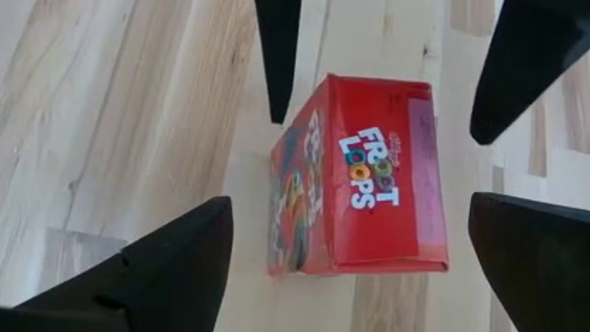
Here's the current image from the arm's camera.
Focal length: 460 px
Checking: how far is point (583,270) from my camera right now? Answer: 68 mm
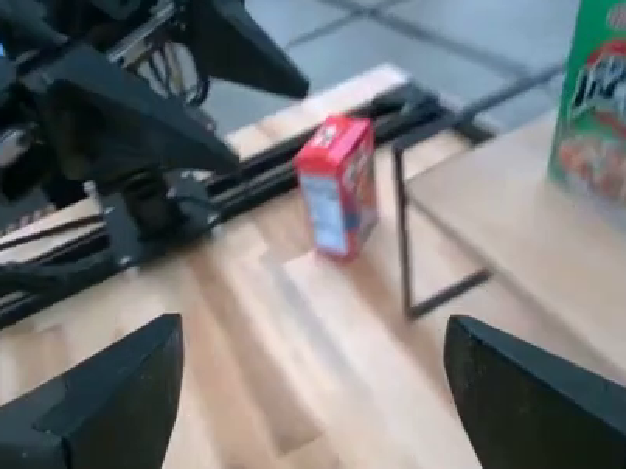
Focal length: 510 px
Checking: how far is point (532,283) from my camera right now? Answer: 278 mm
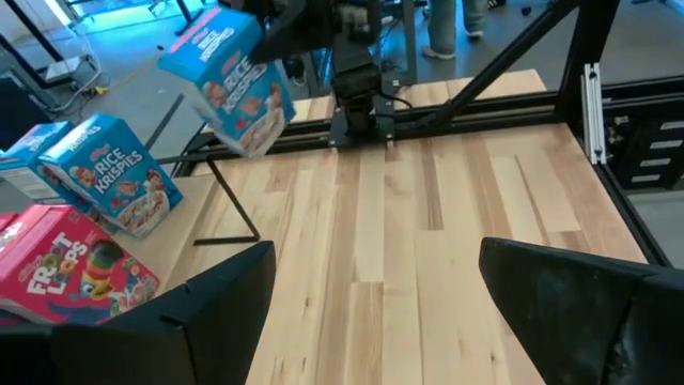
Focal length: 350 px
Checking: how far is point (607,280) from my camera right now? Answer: 65 mm
